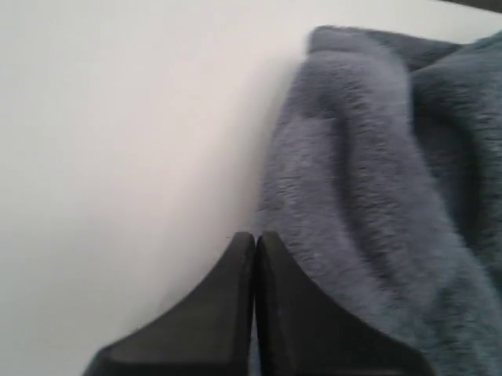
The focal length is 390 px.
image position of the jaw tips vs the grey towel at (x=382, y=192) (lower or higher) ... Lower
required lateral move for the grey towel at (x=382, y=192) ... Right
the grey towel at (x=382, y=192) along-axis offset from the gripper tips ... 3.8 centimeters
